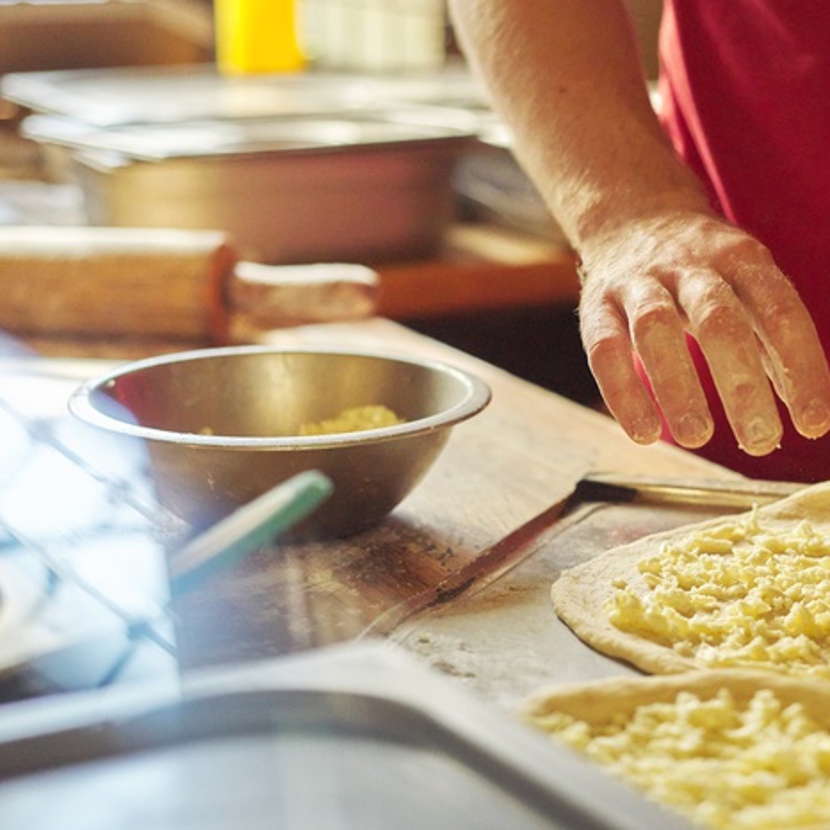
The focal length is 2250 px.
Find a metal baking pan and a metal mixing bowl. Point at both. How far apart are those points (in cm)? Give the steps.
Metal baking pan: at (273, 182), depth ≈ 176.4 cm
Metal mixing bowl: at (262, 421), depth ≈ 119.0 cm
Offset across the image ≈ 20.3 cm
Depth offset = 176.4 - 119.0 = 57.4 cm
Distance = √(offset across the image² + depth offset²) = √(20.3² + 57.4²) = 60.9 cm
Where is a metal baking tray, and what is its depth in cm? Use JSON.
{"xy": [257, 136], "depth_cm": 185.5}
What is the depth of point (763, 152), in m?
1.282
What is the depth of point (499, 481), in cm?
121.0
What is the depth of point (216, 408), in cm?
117.7
